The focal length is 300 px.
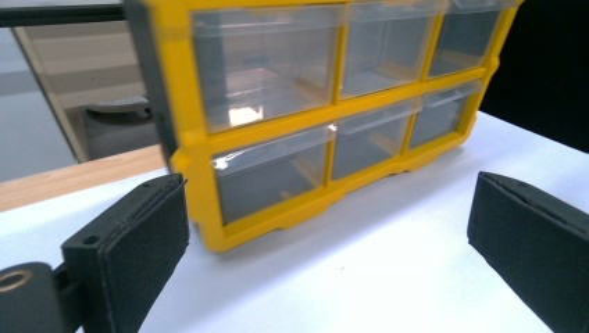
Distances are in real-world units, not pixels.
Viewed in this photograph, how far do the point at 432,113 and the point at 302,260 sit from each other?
0.244 m

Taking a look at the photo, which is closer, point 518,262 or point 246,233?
point 518,262

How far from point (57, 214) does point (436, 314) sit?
37.6 centimetres

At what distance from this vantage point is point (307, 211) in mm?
309

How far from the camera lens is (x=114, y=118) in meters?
1.721

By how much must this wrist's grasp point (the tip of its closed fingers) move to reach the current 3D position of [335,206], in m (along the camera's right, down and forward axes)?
(0.036, 0.036, 0.222)

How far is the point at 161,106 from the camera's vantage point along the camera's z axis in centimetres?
23.2

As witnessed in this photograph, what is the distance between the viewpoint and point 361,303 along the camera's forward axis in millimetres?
245

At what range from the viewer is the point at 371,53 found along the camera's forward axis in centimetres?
26.5

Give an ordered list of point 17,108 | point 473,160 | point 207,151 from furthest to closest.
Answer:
point 17,108 → point 473,160 → point 207,151

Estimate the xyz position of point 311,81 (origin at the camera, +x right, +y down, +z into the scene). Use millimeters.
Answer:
(14, -69, 244)

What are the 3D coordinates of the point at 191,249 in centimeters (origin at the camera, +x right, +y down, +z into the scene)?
(-9.8, 7.7, 28.3)

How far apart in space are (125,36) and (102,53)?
0.107 m

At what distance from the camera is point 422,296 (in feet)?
0.823

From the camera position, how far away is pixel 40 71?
1052mm

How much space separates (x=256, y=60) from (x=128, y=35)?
1174 millimetres

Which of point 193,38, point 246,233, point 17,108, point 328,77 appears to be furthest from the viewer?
point 17,108

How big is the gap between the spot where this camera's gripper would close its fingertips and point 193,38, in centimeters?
12.8

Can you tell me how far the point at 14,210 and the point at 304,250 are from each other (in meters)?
0.309

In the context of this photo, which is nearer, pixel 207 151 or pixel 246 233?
pixel 207 151

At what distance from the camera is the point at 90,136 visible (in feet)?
5.138

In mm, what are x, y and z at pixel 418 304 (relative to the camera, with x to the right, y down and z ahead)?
(101, 113, 245)

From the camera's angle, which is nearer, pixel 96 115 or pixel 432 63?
pixel 432 63

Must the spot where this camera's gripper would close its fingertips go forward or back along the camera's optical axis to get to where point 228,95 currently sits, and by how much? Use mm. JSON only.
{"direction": "forward", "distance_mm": 97}

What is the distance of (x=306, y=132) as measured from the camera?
25.8 cm

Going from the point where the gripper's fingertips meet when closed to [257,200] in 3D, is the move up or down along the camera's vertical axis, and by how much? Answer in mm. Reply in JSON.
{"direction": "down", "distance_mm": 24}

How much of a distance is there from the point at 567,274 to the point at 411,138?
1.076 feet
